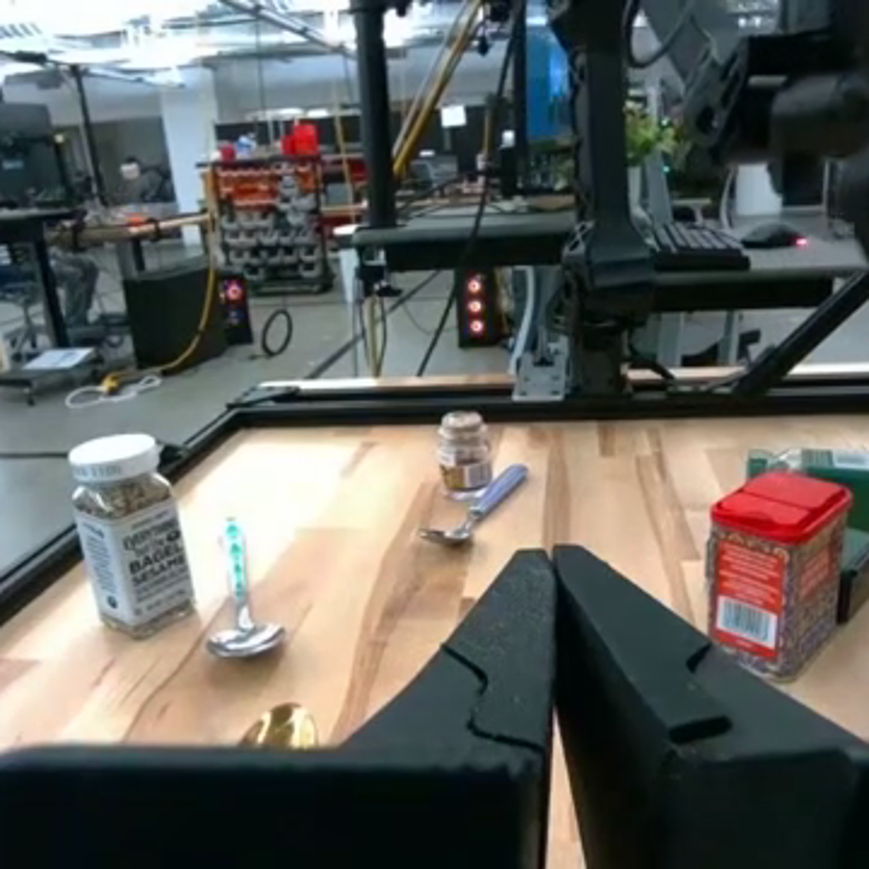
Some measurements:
Is the small spice jar at column 121, row 498's width under 3 inches?
Answer: yes
So how long's the small spice jar at column 121, row 498? Use inches.
Answer: 4.5 inches
